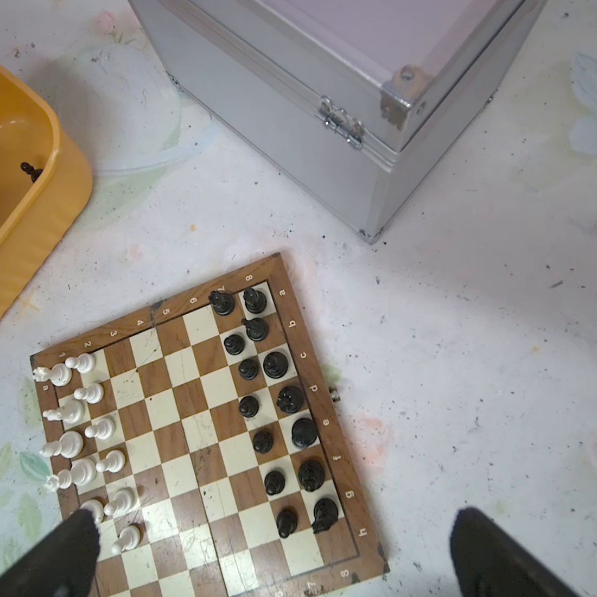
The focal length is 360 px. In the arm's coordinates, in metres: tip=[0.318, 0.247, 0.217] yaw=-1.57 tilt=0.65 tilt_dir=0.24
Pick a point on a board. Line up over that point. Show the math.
Board: at (210, 569)
Spot straight below the gripper: (314, 432)
Gap right in the image: about -0.080 m
Gap up in the image: about -0.096 m
Image right, in the arm's axes = (cos(yaw), sin(yaw)) = (cos(-1.57), sin(-1.57)) = (0.001, -1.000)
Image up, in the arm's axes = (-sin(yaw), cos(yaw)) = (1.000, 0.001)
Move = gap right * image right + gap up * image up = -0.080 * (0.001, -1.000) + (-0.096) * (1.000, 0.001) = (-0.096, 0.080) m
New position = tip + move = (0.318, 0.247) + (-0.096, 0.080) = (0.222, 0.327) m
Distance to move = sqrt((-0.096)^2 + 0.080^2) = 0.125 m
Lined up to begin with (within 0.02 m)? 0.125 >= 0.02, so no
